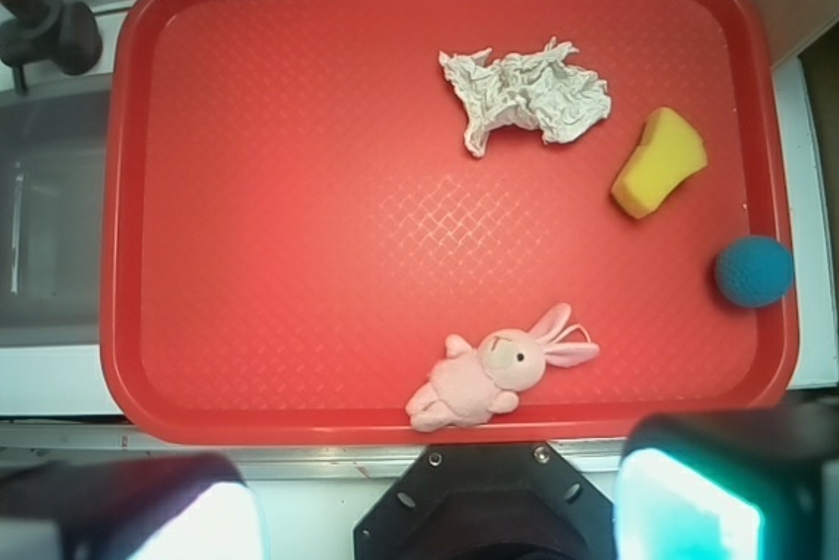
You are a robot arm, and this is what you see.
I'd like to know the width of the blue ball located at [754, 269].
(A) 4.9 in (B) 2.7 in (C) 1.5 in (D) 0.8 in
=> (C) 1.5 in
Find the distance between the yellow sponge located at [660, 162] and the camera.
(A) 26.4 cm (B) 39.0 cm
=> (A) 26.4 cm
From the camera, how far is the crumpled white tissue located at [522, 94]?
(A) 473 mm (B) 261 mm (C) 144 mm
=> (B) 261 mm
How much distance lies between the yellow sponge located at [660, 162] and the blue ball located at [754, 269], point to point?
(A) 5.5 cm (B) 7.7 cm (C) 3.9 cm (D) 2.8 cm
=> (B) 7.7 cm
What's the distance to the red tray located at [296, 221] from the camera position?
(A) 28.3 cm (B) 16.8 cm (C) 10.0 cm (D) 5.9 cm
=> (A) 28.3 cm
